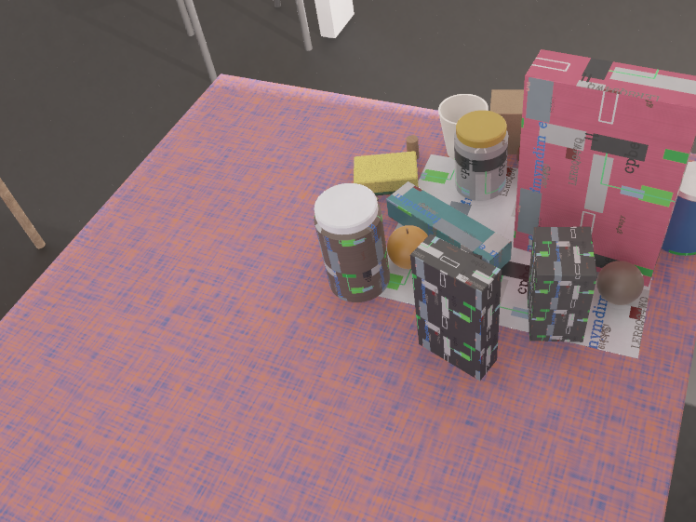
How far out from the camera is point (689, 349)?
852mm

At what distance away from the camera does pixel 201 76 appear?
8.678 ft

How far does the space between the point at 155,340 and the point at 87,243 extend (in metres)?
0.250

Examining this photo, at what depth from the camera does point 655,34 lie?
244.0 cm

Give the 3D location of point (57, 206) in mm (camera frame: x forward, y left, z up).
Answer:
(2265, 942, 178)

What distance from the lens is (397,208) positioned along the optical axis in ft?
3.375

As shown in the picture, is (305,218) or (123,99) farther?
(123,99)

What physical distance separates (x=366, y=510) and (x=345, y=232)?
12.72 inches

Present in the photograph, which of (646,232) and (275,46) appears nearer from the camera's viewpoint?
(646,232)

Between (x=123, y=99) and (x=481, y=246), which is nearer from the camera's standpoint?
(x=481, y=246)

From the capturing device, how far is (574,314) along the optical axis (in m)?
0.837

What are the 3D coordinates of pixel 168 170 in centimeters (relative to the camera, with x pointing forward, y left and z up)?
(120.6, 30.9, 15.6)

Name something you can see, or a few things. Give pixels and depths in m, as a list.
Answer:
- sponge [385,171]: 1.085 m
- box [448,224]: 0.985 m
- jar [480,154]: 0.985 m

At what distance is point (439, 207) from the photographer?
1.009 metres

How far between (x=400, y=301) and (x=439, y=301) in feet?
0.531

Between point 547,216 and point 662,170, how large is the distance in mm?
168

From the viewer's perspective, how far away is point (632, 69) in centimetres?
75.9

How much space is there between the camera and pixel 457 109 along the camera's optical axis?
1.115m
